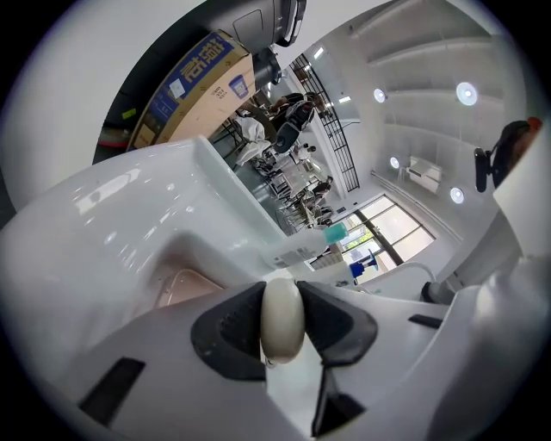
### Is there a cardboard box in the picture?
Yes, at the upper left.

### is the point at [178, 289] closer than 20 cm to the camera
Return JSON.
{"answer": true}

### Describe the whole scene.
Black gripper fingers hold an off-white oval object in front of a shiny white basin, with bottles standing near its edge. A cardboard box with blue printing is at the upper left, and a cluttered room with large windows and round ceiling lights stretches out behind. The room appears tilted and curved through the wide lens.

### What's the distance between the spot at pixel [365, 182] and the spot at pixel [207, 250]? Answer in cm. Return JSON.
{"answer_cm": 783}

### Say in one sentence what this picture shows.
A fisheye view shows a gripper with black fingers holding a smooth, off-white oval object beside a glossy white basin in a large indoor room.

